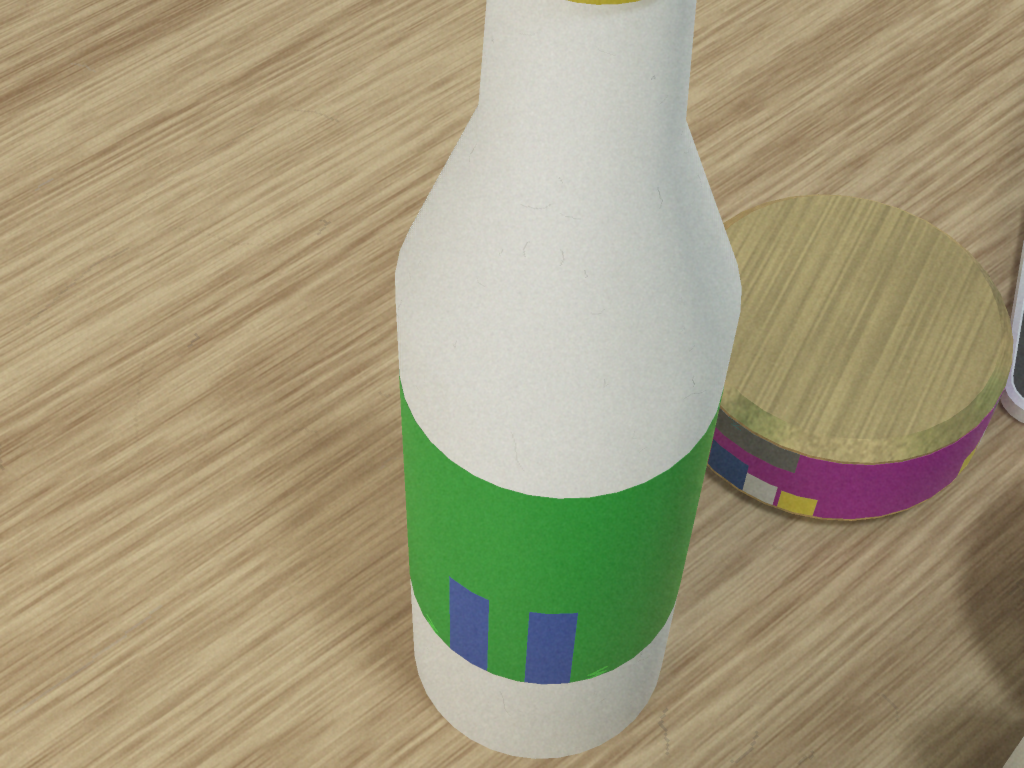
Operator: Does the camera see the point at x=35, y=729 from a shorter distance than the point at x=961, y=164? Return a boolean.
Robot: true
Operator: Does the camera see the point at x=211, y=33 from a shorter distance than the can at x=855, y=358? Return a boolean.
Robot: false
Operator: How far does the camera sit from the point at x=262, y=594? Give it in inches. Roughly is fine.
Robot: around 16 inches
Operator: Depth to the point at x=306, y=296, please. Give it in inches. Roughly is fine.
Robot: around 18 inches
